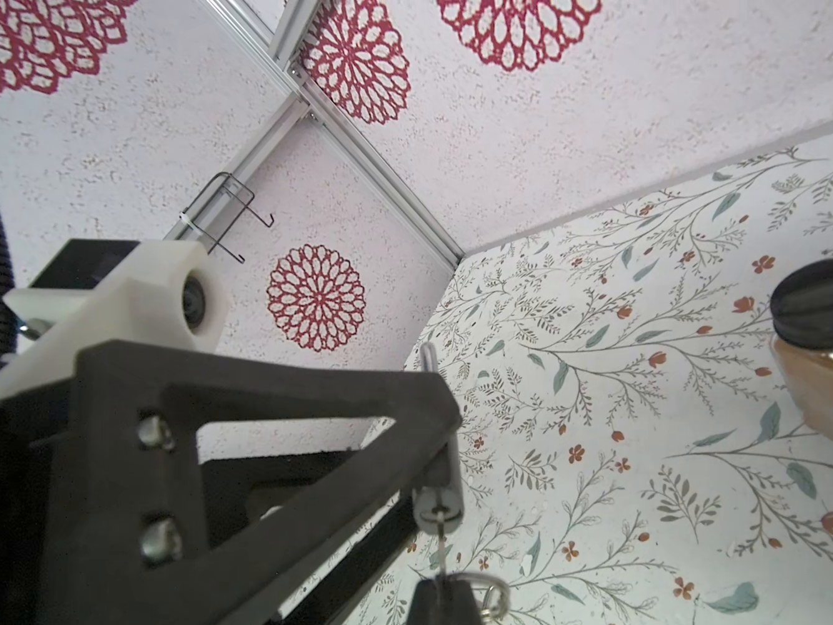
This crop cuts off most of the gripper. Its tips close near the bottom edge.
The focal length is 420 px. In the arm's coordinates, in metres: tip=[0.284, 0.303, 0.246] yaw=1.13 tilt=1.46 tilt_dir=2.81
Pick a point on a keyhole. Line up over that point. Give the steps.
Keyhole: at (437, 510)
Where the gripper would land: (441, 605)
Error right in the image ≈ 0.002 m
Error up in the image ≈ 0.021 m
Image right, in the arm's axes = (cos(yaw), sin(yaw)) = (cos(1.13), sin(1.13)) = (0.427, 0.904)
Image up, in the arm's axes = (-sin(yaw), cos(yaw)) = (-0.904, 0.427)
Move = error right × image right + error up × image up = 0.002 × (0.427, 0.904) + 0.021 × (-0.904, 0.427) = (-0.018, 0.011) m
Goal = tip + move = (0.284, 0.303) + (-0.018, 0.011) = (0.266, 0.314) m
Distance to move = √((-0.018)² + 0.011²) = 0.021 m
Already lined up (within 0.02 m)? 0.021 ≥ 0.02, so no
